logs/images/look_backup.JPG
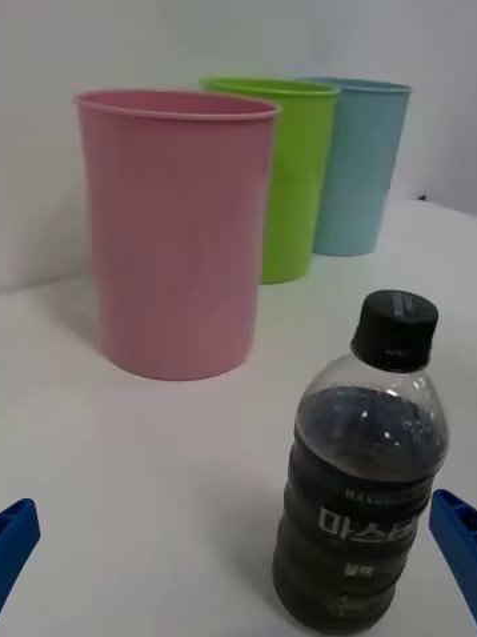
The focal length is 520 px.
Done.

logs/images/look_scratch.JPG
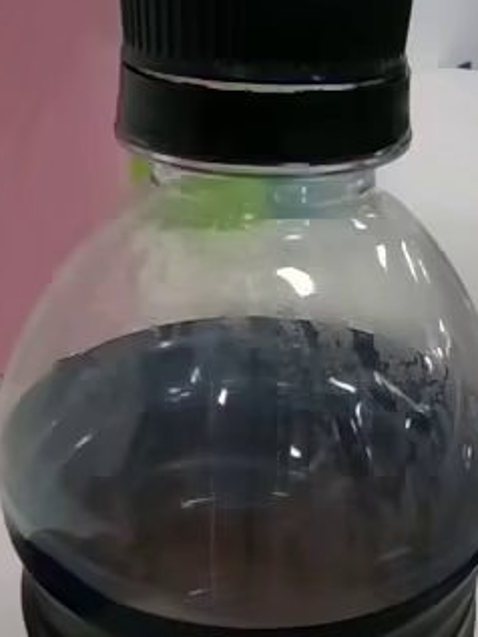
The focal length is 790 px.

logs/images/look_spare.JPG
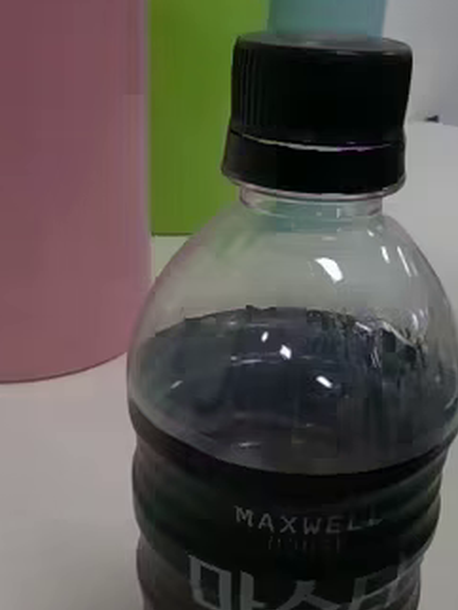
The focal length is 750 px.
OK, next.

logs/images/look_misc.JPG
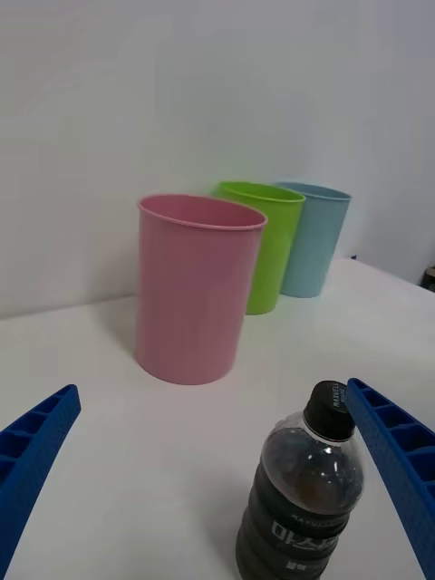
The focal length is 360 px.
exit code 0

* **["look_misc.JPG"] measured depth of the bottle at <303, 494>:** 21.8 centimeters
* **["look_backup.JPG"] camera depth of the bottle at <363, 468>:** 21.3 centimeters
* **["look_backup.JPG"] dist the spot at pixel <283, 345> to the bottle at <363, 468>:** 33.1 centimeters
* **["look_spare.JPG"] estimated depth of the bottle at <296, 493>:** 12.8 centimeters
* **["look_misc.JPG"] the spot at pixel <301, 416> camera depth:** 24.0 centimeters
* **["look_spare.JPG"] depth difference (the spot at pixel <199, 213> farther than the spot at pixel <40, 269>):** 22.8 centimeters
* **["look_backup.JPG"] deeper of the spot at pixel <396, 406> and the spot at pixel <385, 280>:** the spot at pixel <385, 280>
